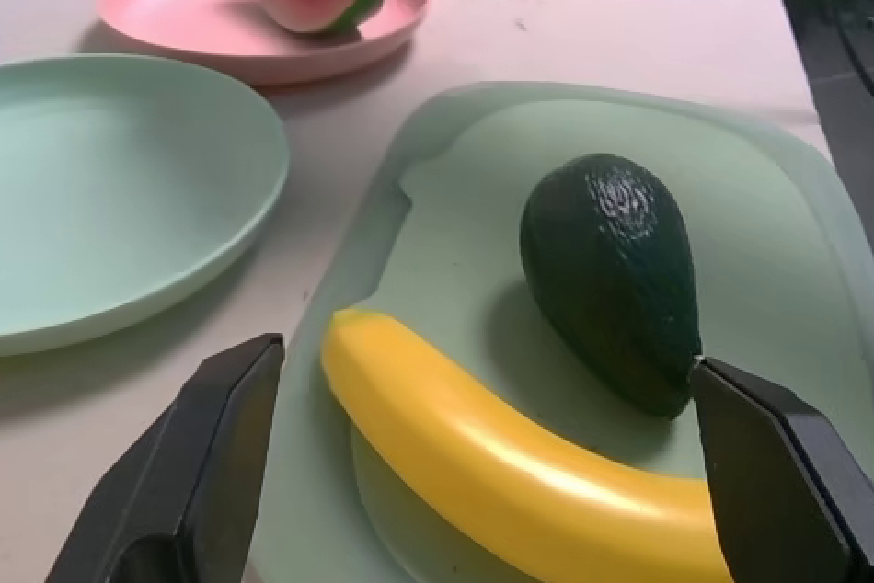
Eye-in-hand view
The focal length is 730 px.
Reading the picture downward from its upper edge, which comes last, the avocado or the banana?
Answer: the banana
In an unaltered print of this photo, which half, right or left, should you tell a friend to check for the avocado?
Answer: right
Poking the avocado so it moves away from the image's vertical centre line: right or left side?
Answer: left
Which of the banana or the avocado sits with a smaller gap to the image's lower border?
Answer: the banana
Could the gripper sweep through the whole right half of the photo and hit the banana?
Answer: yes
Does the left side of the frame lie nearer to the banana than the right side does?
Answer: no
